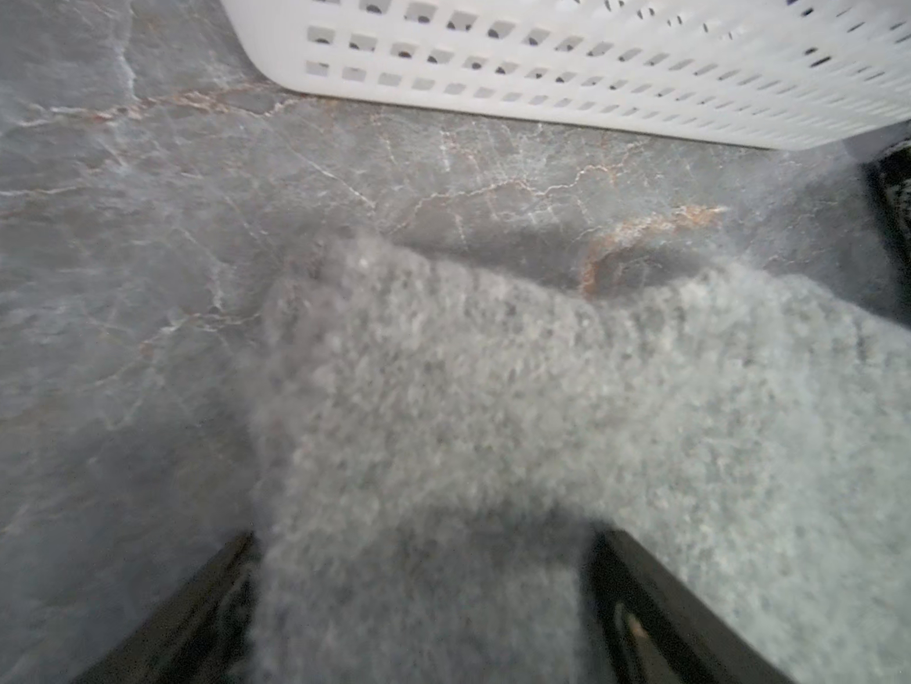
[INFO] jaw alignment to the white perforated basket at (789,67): right 0.116 m, up 0.102 m
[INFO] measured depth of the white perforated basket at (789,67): 0.124 m
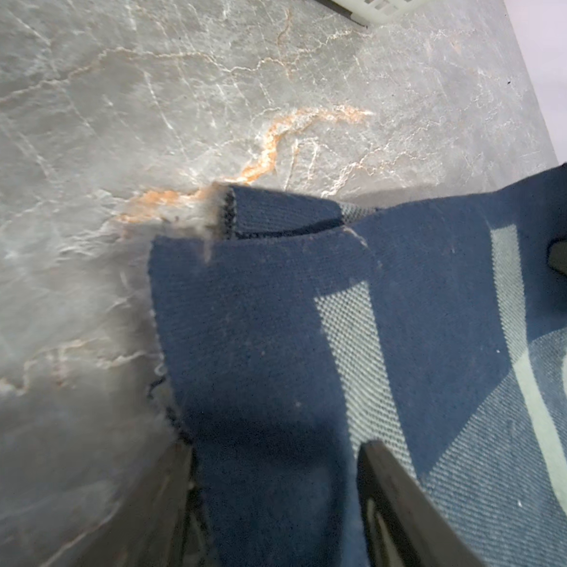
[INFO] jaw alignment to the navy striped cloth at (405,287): right 0.063 m, up 0.016 m
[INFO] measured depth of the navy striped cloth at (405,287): 0.150 m
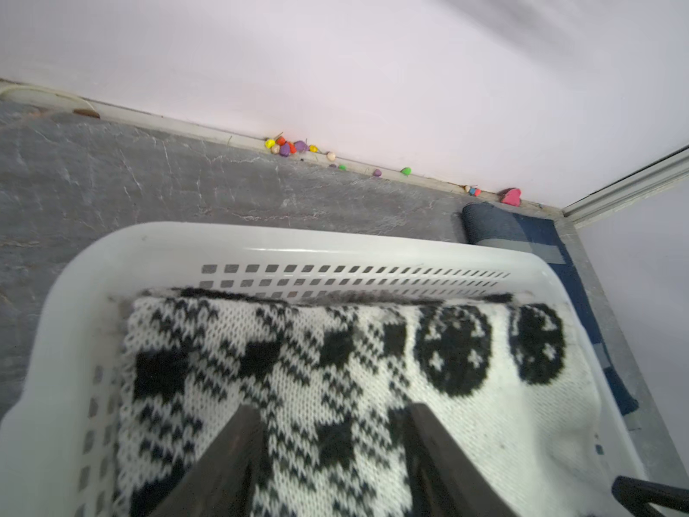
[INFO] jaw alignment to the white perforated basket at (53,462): left 0.082 m, down 0.003 m
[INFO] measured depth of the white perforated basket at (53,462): 0.087 m
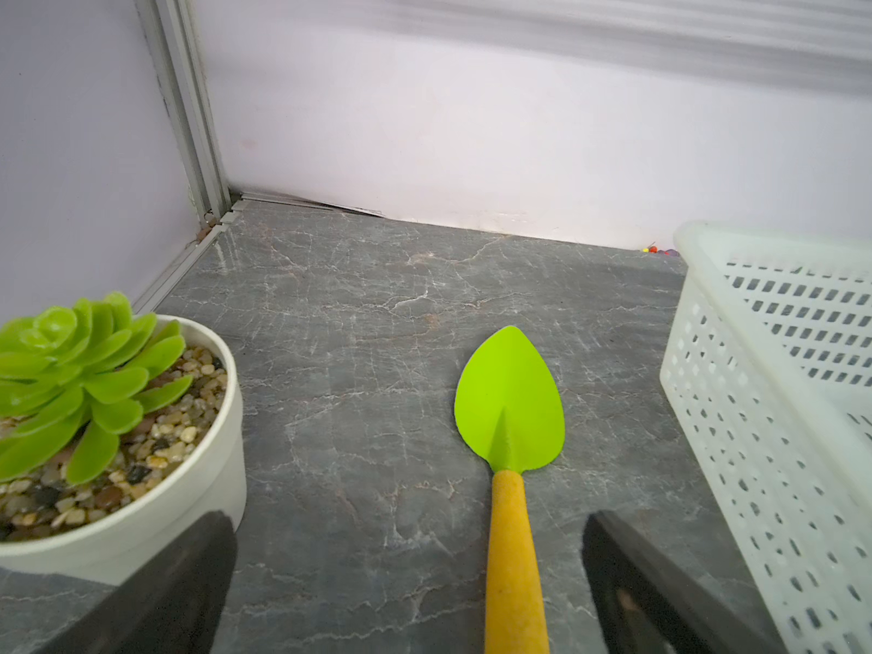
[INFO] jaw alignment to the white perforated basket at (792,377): right 0.156 m, up 0.004 m
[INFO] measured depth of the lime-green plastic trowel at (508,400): 0.249 m
